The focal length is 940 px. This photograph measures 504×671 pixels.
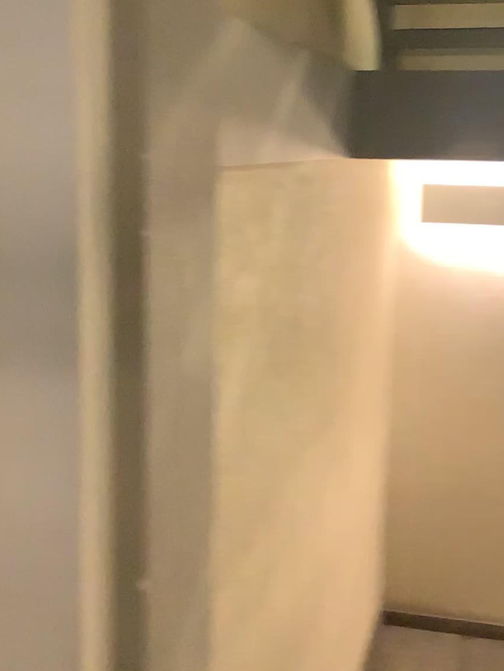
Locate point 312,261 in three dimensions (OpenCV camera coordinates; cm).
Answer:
(21, -26, 325)

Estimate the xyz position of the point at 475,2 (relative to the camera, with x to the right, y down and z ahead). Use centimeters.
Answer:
(83, -124, 338)

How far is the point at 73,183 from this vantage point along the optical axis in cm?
166

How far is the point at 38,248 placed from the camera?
1716mm

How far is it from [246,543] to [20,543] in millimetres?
894

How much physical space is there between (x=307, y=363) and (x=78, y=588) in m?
1.53

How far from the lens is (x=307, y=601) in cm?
331

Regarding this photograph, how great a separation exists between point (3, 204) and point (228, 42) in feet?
2.20

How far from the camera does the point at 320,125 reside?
2.98m

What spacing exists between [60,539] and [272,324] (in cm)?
114

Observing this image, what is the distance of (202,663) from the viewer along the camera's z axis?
7.11 ft

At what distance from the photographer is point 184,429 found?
6.52 ft

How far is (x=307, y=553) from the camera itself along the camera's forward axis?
3282 millimetres

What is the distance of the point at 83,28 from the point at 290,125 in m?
1.08

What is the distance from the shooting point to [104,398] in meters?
1.77

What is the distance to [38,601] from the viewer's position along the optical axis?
1.87 metres

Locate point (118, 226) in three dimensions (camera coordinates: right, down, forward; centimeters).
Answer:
(-25, -20, 174)
